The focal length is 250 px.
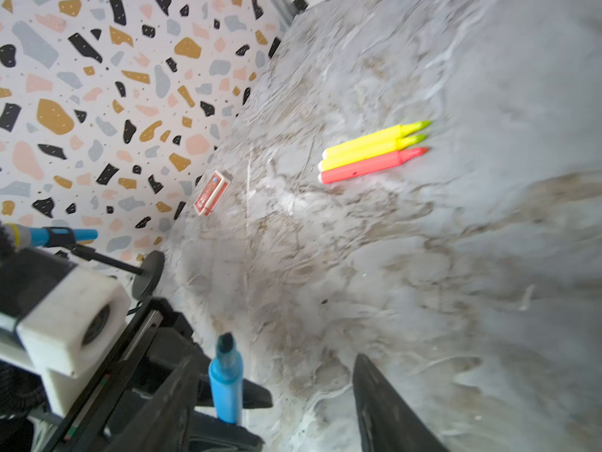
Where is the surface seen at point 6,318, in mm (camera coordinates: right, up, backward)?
(-105, -31, -79)

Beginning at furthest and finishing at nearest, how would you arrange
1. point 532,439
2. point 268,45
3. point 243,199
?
point 268,45 > point 243,199 > point 532,439

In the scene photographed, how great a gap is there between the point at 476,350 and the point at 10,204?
791 mm

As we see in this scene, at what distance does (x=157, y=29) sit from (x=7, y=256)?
64.1 centimetres

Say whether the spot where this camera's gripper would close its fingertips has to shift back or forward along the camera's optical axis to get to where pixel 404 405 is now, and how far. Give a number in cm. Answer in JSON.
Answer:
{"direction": "back", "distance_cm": 2.1}

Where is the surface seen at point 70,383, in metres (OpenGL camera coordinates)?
(-0.116, -0.074, -0.116)

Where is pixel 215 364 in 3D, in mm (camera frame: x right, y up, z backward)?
(-35, -53, -101)

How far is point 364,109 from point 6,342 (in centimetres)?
37.5

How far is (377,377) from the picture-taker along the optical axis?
8.2 centimetres

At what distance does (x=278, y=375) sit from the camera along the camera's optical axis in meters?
0.262

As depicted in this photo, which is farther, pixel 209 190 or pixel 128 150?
pixel 128 150

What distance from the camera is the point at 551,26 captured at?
0.792 ft

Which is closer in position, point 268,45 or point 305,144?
point 305,144

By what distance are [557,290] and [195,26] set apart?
74.8 cm

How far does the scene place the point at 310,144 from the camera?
0.389m

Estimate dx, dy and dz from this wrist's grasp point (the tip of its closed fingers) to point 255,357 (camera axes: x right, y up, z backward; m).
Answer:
(-0.042, -0.092, -0.195)

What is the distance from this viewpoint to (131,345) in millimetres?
155

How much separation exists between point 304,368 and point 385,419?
0.196 meters

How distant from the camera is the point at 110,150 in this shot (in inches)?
21.51

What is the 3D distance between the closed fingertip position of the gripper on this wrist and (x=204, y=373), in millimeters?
84

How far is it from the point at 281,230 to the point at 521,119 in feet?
0.841

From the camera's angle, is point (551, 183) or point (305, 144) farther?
point (305, 144)

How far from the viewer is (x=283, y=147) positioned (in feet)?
1.413

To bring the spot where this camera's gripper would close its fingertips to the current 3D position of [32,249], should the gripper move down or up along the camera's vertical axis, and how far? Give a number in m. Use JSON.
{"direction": "up", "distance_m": 0.040}

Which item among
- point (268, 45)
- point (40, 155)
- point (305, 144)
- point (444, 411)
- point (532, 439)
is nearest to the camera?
point (532, 439)

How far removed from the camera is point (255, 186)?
44.1 centimetres

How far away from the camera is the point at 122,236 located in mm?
612
